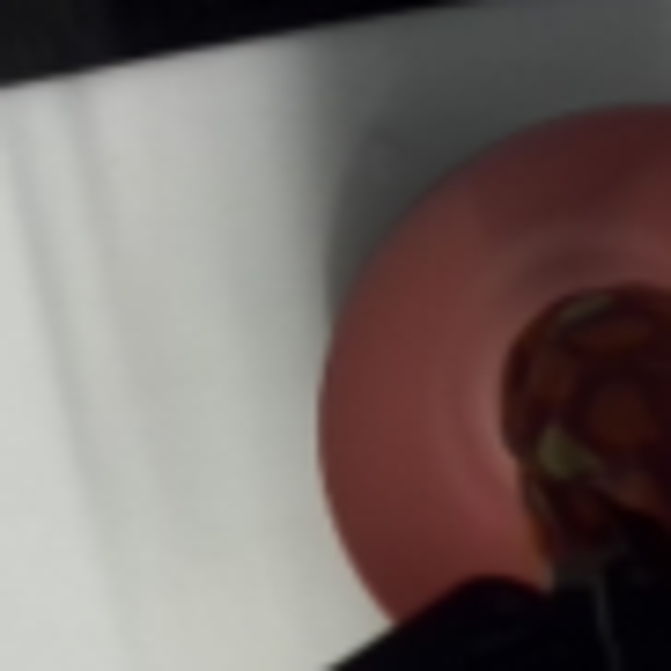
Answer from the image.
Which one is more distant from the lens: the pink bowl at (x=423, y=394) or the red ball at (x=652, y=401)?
pink bowl
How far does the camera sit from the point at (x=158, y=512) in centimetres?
32.0
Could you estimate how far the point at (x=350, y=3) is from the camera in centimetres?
28.2
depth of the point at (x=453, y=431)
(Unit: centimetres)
29.2
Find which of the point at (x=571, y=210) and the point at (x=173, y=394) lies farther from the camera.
point at (x=173, y=394)
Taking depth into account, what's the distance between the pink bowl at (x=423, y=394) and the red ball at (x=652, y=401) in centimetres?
15.0
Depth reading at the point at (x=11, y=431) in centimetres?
32.2
